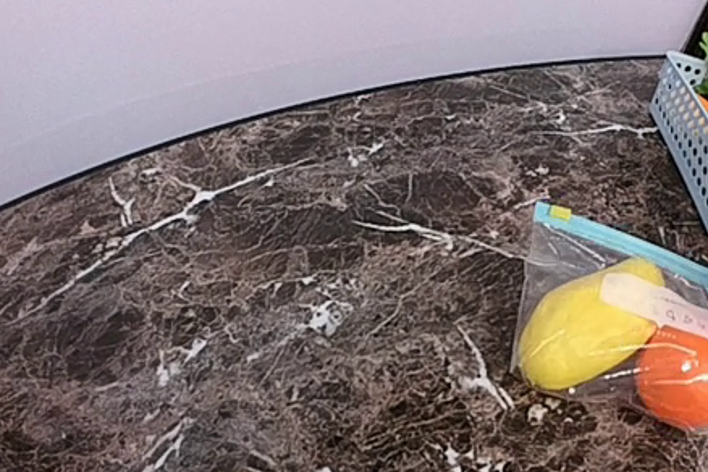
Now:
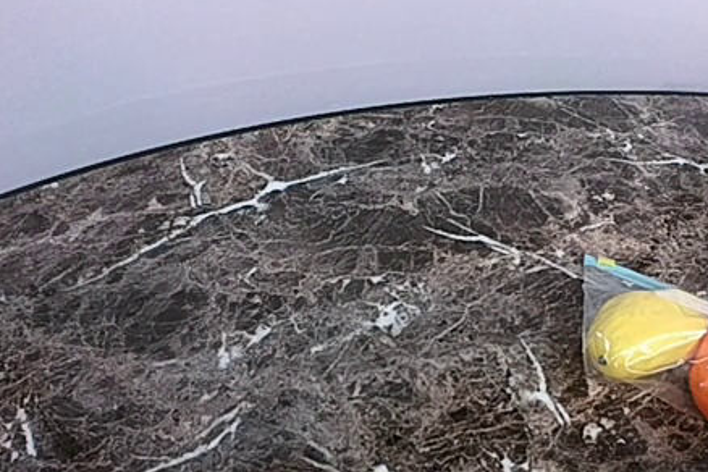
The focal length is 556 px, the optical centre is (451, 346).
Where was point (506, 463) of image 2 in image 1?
[450, 453]
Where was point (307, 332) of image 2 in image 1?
[242, 341]
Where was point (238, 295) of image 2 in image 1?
[172, 310]
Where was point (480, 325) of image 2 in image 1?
[415, 316]
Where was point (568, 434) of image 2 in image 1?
[512, 417]
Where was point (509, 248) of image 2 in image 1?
[441, 234]
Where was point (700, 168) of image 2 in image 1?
[638, 133]
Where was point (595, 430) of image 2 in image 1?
[540, 411]
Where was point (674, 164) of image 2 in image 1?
[611, 131]
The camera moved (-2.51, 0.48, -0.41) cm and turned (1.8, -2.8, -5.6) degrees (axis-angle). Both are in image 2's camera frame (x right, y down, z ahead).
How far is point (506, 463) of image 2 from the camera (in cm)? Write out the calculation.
In image 1: (450, 453)
Lens distortion: small
Corrected for the turn = (450, 453) rotated by (-1.8, 2.8, 5.6) degrees = (466, 472)
Shift in x = 466 − 506 = -40 px
Pixels from centre = 466 − 451 = 15 px
Depth = (focal length × move right − pixels from centre × move ahead) / shift = (556 × (-2.51) − 15 × (-0.41)) / (-40) = (-1395.56 − (-6.15)) / (-40) = -1389.41 / (-40) = 34.7 cm
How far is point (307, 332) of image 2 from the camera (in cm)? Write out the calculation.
In image 1: (242, 341)
Lens distortion: too large to triangulate
Estimated depth ≈ 36.7 cm
